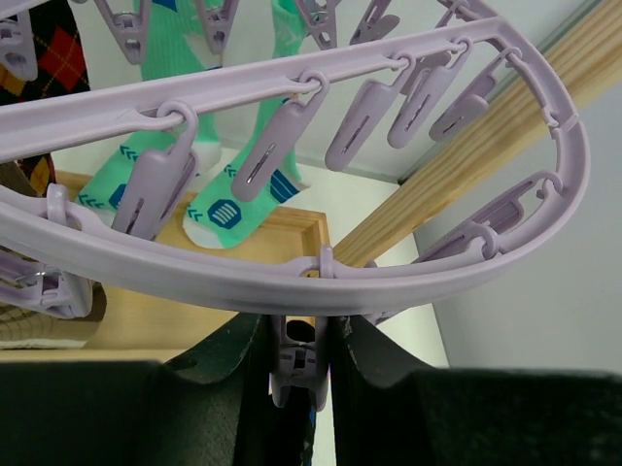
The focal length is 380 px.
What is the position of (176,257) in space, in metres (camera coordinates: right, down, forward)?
(-0.030, 0.005, 0.084)

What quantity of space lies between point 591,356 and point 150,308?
584 mm

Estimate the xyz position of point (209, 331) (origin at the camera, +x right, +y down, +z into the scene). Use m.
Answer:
(-0.135, 0.126, 0.504)

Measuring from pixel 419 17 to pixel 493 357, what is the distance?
0.540m

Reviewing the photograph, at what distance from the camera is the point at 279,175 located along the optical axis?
1.619 ft

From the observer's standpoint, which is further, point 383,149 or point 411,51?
point 383,149

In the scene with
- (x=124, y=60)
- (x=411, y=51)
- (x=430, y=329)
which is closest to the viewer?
(x=411, y=51)

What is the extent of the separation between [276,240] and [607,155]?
0.485 m

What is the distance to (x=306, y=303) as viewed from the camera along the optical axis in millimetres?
91

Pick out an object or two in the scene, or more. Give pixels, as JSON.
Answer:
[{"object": "hanger", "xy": [321, 283]}]

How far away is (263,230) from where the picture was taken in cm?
61.7

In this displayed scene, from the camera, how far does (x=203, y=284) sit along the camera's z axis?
0.086 metres

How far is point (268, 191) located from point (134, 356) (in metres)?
0.258

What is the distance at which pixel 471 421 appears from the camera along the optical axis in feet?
0.104

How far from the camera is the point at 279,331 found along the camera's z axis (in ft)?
0.312

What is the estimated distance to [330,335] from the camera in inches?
3.64

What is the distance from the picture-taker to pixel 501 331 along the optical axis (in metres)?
0.620

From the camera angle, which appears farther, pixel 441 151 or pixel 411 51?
pixel 441 151
